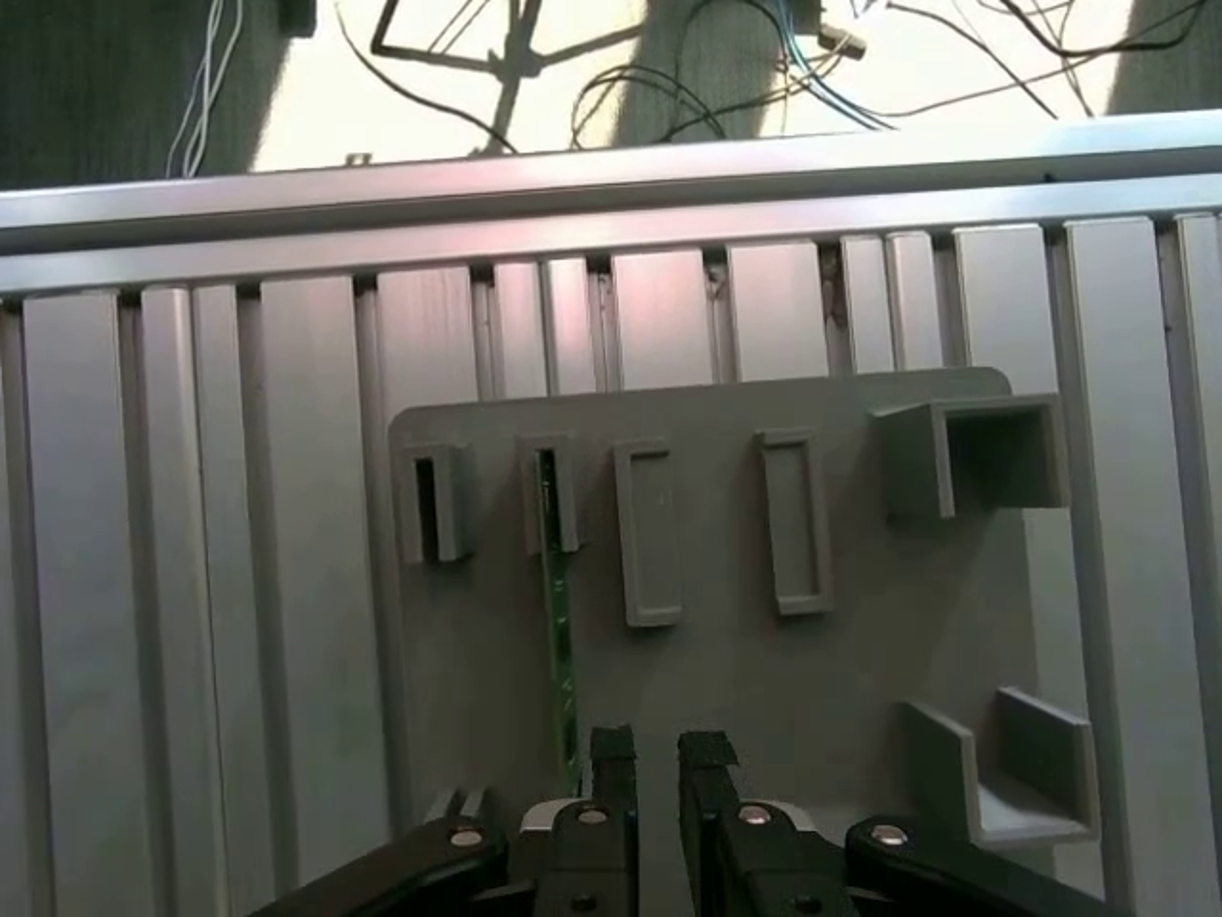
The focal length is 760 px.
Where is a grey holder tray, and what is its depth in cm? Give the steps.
Position in the image: (799, 564)
Endpoints: (407, 666), (1027, 620)
Size in the image = sqrt((1027 - 407)^2 + (666 - 620)^2) = 622 px
Actual size: about 20.5 cm
Depth = focal length * actual size / size in the image = 760 * 20.5 / 622 = 25.0 cm
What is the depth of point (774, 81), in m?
1.122
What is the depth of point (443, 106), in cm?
111.1
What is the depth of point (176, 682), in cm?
25.0
